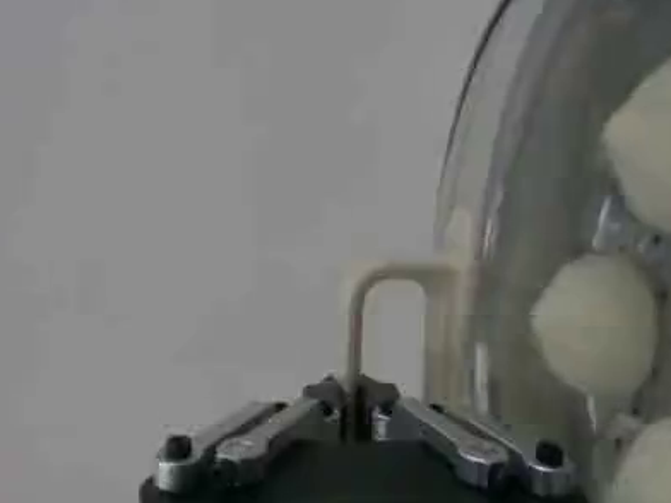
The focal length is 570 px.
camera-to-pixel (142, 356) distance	542mm
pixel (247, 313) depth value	544mm
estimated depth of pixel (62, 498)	540mm
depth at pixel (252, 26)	535mm
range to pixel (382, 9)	538mm
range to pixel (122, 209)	537mm
